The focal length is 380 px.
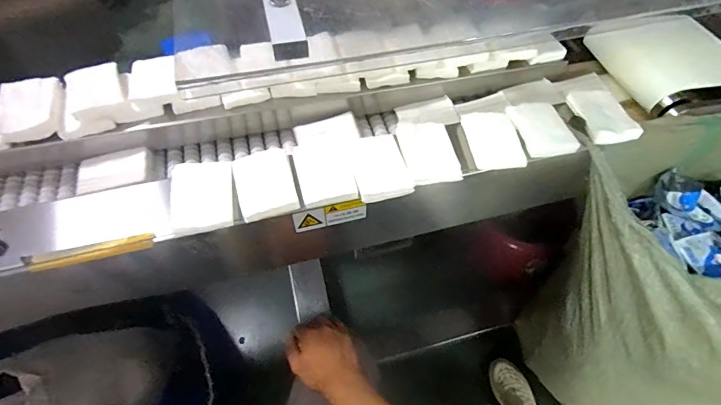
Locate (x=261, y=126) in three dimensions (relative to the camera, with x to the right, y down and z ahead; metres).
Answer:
(-0.172, -0.132, 0.666)

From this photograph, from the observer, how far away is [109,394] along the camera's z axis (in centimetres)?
70.7

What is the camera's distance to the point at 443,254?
4.568 feet

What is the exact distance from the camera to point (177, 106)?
603 mm

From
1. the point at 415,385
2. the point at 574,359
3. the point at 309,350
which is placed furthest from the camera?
the point at 415,385

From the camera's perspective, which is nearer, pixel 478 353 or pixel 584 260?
pixel 584 260

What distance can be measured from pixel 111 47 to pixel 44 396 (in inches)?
35.42

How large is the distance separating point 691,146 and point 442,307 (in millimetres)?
907

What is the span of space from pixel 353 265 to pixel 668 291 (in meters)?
0.890

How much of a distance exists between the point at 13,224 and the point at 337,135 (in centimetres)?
43.1

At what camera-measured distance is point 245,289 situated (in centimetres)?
137.2

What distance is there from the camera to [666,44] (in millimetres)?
735

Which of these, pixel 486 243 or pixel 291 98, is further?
pixel 486 243

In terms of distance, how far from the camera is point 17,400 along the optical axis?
2.237 ft

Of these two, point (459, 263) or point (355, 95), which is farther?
point (459, 263)

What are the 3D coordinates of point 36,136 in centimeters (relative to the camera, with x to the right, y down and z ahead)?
(-45.9, -9.4, 54.5)

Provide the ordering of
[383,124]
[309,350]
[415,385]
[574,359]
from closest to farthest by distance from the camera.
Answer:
[309,350]
[383,124]
[574,359]
[415,385]

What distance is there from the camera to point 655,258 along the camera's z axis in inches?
24.16

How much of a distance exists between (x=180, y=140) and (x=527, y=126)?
1.832ft

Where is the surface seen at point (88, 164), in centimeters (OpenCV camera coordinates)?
(-41.6, -5.9, 58.9)

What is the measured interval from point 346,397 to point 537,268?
96.2cm

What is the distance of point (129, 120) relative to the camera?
58.3 cm

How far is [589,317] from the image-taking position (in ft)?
2.606
